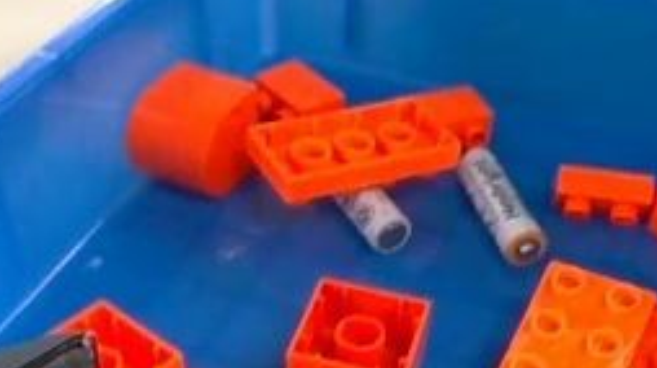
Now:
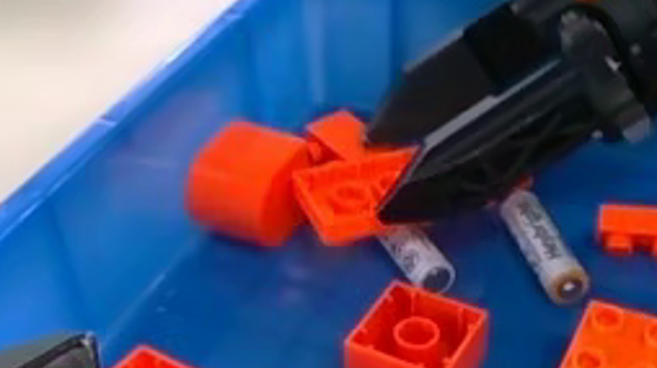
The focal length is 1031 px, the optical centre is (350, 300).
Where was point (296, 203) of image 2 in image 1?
[246, 155]
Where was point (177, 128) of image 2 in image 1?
[121, 66]
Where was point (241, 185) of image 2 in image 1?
[187, 130]
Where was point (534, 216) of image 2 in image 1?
[491, 175]
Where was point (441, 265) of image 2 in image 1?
[397, 219]
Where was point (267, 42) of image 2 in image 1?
out of view
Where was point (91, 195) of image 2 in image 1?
[28, 131]
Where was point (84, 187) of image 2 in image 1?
[20, 122]
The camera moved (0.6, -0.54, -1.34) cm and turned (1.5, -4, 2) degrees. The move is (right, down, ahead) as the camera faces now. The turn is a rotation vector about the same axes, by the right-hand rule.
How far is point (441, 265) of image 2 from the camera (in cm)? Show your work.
Same point in image 1: (397, 219)
Lens distortion: small
With the camera's turn undone = (397, 219) rotated by (-1.5, 4, -2) degrees = (467, 243)
Parallax in x = 467 - 441 = 26 px
Pixels from centre = 467 - 350 = 117 px
Depth = (focal length * move right - pixels from centre * move ahead) / parallax = (1031 * 0.6 - 117 * (-1.34)) / 26 = (618.6 - (-156.78)) / 26 = 775.38 / 26 = 29.8 cm
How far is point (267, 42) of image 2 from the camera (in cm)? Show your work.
Same point in image 1: out of view, so can't triangulate
Depth ~ 36.4 cm
